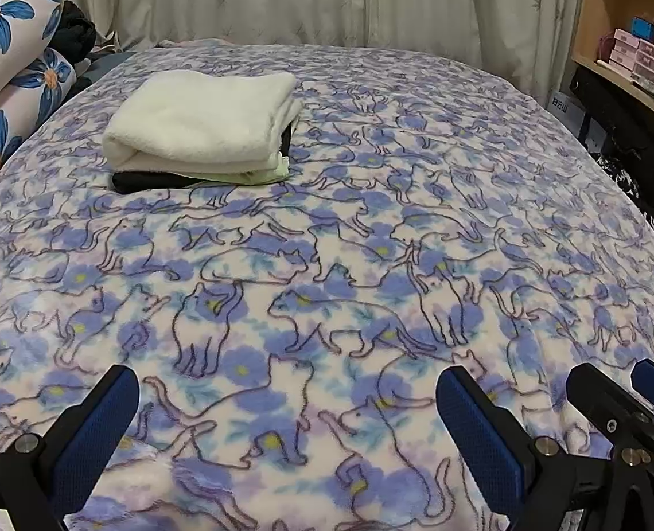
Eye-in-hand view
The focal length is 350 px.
depth from camera for the cat-print blanket at [315, 282]
Approximately 14.6 inches.
depth from camera for pixel [374, 84]
Approximately 32.6 inches.
depth from camera for the folded white fleece garment at [203, 124]
Approximately 18.0 inches.
